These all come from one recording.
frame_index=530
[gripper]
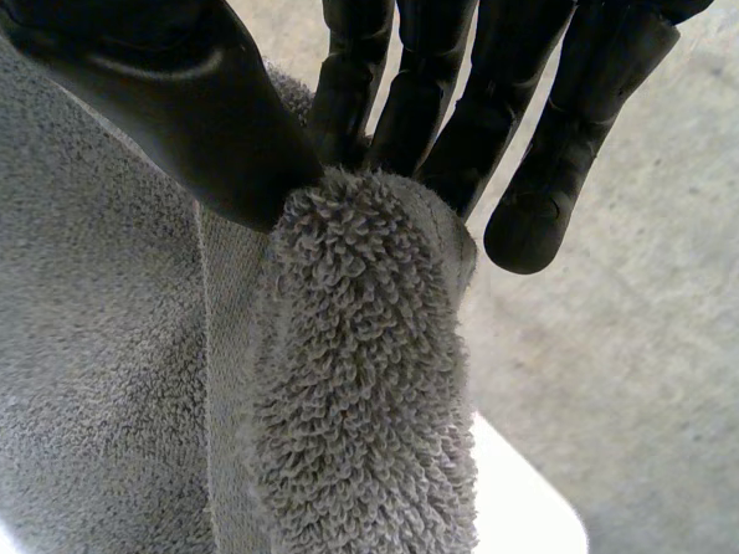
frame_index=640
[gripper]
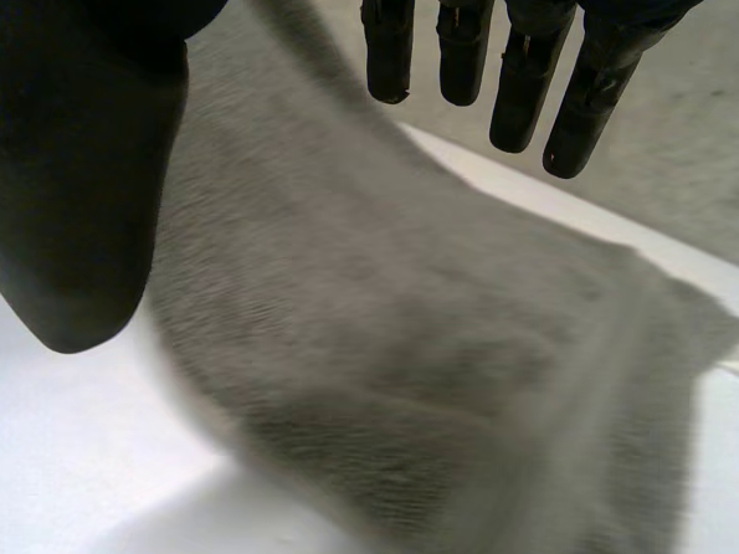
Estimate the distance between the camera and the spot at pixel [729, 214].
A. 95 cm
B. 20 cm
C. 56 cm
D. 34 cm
C

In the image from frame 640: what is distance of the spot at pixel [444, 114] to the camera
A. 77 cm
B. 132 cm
A

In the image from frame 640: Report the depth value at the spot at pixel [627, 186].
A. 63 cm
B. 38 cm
A

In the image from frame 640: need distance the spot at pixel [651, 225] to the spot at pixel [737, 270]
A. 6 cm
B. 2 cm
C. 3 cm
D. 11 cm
D

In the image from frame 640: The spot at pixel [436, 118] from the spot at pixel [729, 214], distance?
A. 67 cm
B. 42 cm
B

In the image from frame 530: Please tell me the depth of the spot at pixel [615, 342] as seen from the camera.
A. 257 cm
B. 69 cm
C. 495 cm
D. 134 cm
B

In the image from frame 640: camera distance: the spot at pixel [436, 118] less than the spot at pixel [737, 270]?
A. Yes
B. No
B

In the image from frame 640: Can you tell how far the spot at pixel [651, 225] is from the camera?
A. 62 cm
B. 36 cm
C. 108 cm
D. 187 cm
A

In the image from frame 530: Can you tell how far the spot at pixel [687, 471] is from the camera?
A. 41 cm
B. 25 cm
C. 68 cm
C

